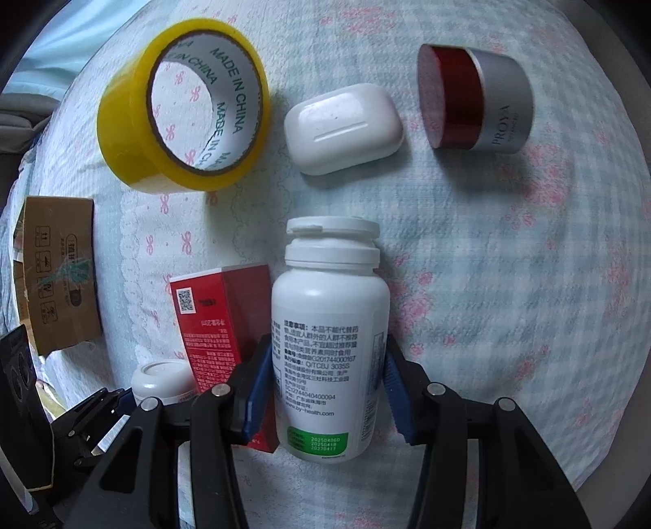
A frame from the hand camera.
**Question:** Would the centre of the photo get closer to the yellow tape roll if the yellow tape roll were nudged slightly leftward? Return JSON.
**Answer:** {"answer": "no"}

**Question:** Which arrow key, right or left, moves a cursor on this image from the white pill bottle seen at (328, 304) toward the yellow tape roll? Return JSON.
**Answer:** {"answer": "left"}

